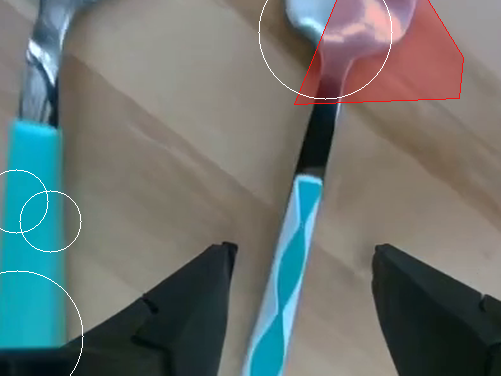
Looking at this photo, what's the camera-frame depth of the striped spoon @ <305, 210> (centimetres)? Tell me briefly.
10.2 centimeters from the camera.
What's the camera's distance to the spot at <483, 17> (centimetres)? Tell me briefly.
9.0 centimeters or so.
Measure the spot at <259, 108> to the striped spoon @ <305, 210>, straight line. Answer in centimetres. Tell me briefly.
Straight line: 2.7 centimeters.
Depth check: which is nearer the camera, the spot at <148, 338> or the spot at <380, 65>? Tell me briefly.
The spot at <148, 338>, I think.
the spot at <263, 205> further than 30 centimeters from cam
no
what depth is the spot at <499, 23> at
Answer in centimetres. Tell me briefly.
Estimated at 9.0 centimeters.
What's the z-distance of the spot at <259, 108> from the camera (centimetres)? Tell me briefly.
10.1 centimeters.
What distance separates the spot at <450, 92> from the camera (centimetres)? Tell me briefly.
9.5 centimeters, roughly.
